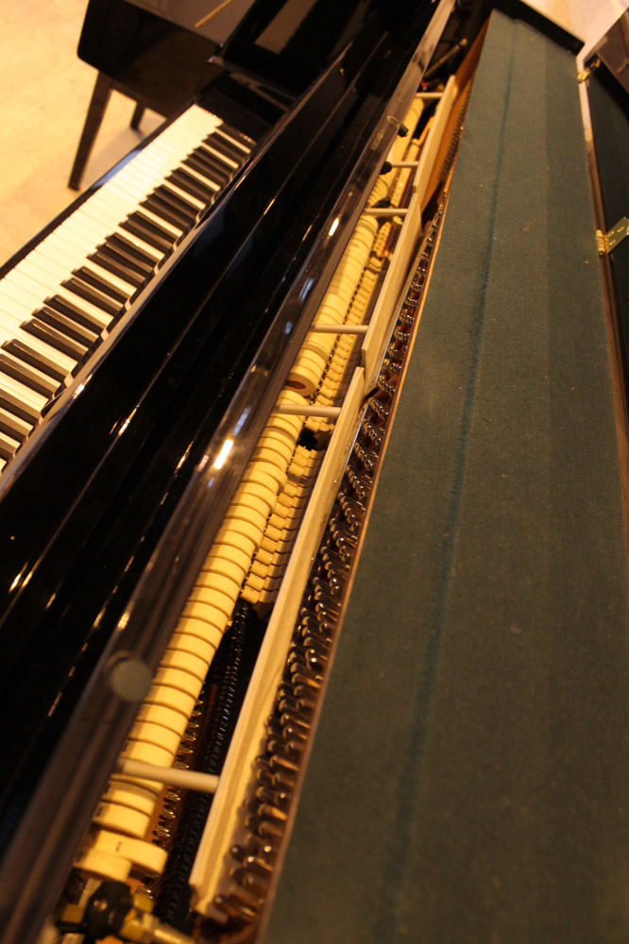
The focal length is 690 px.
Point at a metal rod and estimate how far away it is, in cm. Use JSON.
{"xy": [169, 775], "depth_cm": 58.3}
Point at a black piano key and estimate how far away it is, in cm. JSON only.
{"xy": [54, 338], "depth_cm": 88.4}
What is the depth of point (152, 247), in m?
1.021
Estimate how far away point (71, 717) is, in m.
0.542
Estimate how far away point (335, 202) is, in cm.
92.5
